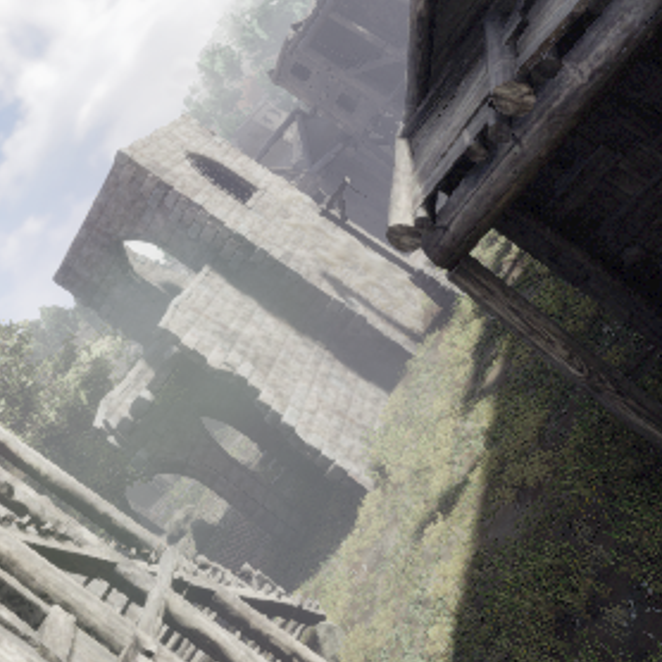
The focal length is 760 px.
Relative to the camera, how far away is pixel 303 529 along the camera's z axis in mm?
23581

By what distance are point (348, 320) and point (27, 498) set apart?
570 inches

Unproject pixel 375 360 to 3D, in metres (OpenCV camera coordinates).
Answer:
(1.15, 0.74, 25.58)

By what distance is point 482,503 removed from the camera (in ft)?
52.6

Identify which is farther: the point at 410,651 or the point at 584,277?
the point at 410,651

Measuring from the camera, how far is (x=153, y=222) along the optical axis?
2481cm

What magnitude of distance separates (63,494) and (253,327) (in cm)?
1008

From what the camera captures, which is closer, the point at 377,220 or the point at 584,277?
the point at 584,277

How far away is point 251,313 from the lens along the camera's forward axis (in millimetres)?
23939

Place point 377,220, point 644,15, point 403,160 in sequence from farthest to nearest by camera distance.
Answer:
1. point 377,220
2. point 403,160
3. point 644,15

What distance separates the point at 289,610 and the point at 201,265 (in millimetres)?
11531

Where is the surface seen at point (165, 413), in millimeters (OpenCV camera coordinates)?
(-5119, 2392, 23336)

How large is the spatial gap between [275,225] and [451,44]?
16152 mm

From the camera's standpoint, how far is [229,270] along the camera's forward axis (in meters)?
25.0

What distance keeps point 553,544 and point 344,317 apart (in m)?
12.9

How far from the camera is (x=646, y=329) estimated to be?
1178 cm

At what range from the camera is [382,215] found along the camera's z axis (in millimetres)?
40080

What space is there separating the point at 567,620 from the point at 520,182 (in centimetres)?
614

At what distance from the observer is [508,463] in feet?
52.9

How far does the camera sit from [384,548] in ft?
63.5

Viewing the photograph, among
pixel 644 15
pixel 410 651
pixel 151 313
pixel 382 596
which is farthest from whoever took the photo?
pixel 151 313

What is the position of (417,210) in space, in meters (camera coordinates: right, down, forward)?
(1.01, -1.55, 9.78)

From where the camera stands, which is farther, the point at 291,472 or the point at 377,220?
the point at 377,220
